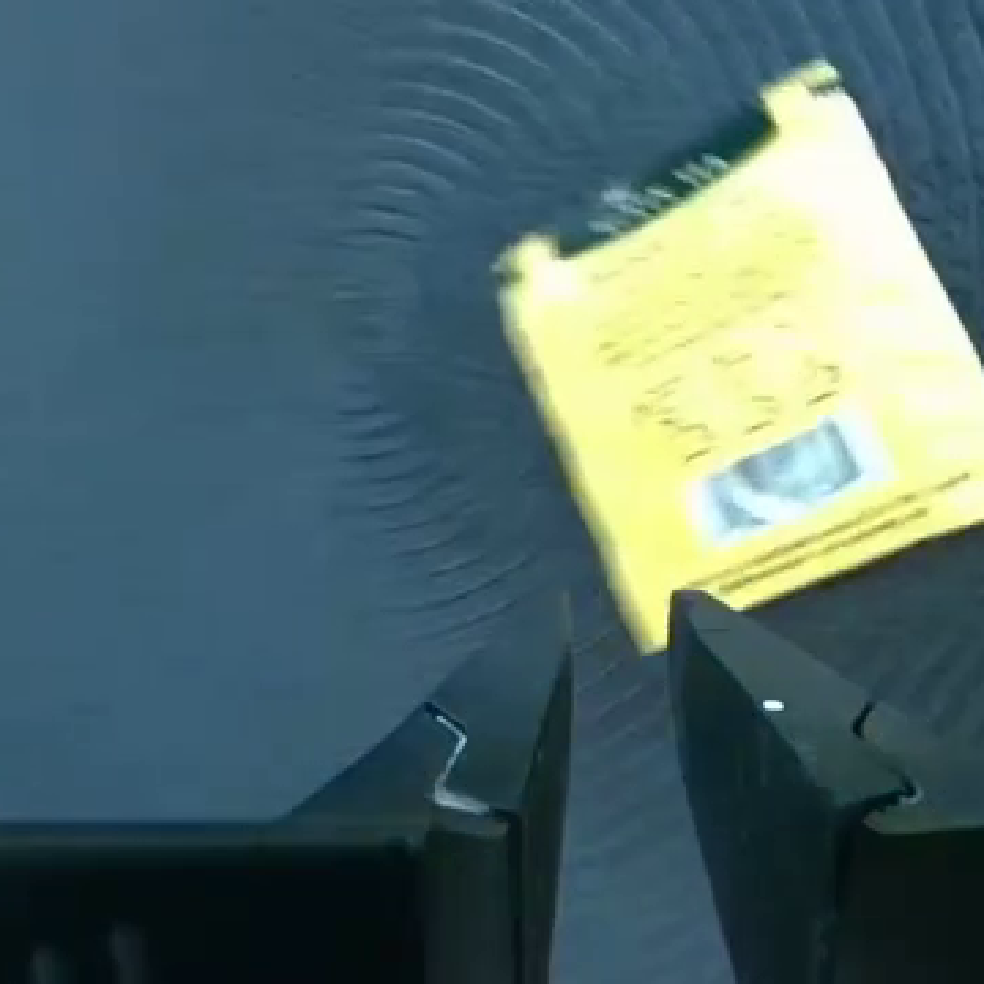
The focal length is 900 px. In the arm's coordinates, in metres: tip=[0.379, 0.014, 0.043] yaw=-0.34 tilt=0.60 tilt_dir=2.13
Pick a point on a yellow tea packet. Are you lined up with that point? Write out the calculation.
Yellow tea packet: at (772, 466)
Going straight down, the gripper lands at: (745, 601)
Gap right in the picture ≈ 0.005 m
Gap up in the picture ≈ 0.023 m
Picture right, in the arm's axes = (cos(yaw), sin(yaw)) = (cos(-0.34), sin(-0.34)) = (0.943, -0.333)
Picture up, in the arm's axes = (-sin(yaw), cos(yaw)) = (0.333, 0.943)
Move = gap right × picture right + gap up × picture up = 0.005 × (0.943, -0.333) + 0.023 × (0.333, 0.943) = (0.012, 0.020) m
Target = tip + move = (0.379, 0.014) + (0.012, 0.020) = (0.391, 0.034) m
Distance to move = √(0.012² + 0.020²) = 0.023 m
Lined up (within 0.02 m)? 0.023 ≥ 0.02, so no
